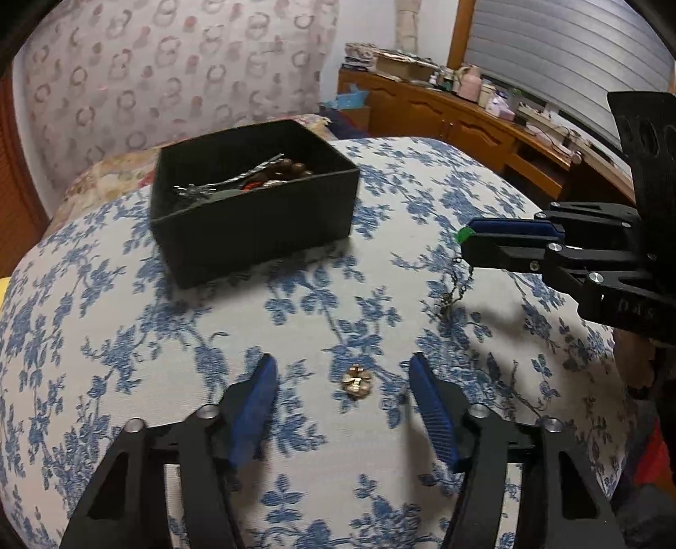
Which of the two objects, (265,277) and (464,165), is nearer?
(265,277)

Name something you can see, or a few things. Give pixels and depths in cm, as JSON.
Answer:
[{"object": "black open box", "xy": [251, 219], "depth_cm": 14.5}, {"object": "cloth", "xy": [124, 342], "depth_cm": 12.4}, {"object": "wooden sideboard", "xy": [475, 122], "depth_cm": 107.8}]

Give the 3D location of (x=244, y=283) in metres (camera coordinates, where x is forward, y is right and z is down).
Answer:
(0.164, -0.059, 0.005)

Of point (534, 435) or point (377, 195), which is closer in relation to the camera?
point (534, 435)

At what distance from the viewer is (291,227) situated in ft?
0.543

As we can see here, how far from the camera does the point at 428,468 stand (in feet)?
0.324

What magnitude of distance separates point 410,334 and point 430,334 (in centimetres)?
1.3

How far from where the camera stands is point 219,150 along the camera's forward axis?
0.692 ft

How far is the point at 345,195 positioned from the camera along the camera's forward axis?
16.7 centimetres

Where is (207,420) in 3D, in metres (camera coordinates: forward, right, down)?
(0.066, -0.040, 0.043)

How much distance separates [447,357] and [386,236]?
0.104 metres

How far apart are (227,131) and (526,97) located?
72.09 inches

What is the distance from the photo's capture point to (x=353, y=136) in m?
1.091

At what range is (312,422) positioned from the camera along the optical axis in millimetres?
112

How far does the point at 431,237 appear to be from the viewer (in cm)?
21.2

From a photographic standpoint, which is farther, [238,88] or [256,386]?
[238,88]

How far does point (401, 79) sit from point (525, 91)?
2.619 ft

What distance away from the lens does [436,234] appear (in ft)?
0.705
